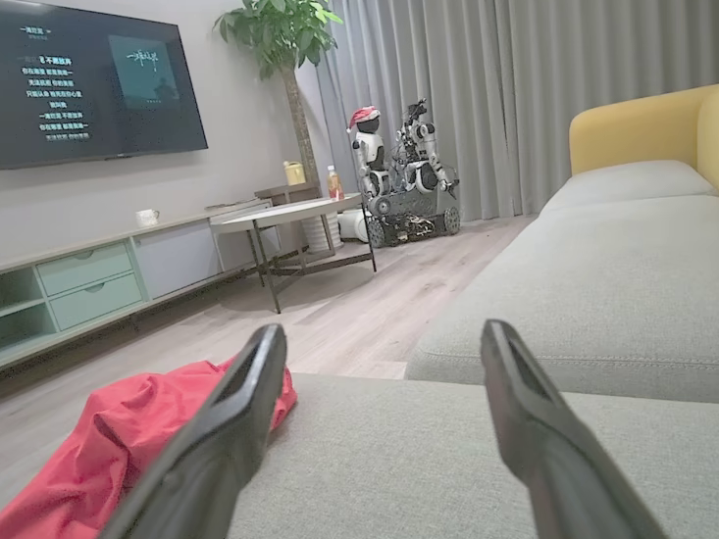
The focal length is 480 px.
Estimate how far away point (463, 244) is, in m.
3.055
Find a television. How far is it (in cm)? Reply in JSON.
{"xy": [74, 75], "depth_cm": 229.2}
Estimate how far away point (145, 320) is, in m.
2.646
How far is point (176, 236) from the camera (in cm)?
246.2
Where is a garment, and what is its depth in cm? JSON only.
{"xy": [43, 531], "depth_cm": 33.2}
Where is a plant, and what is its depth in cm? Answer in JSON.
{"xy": [279, 24], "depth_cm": 324.4}
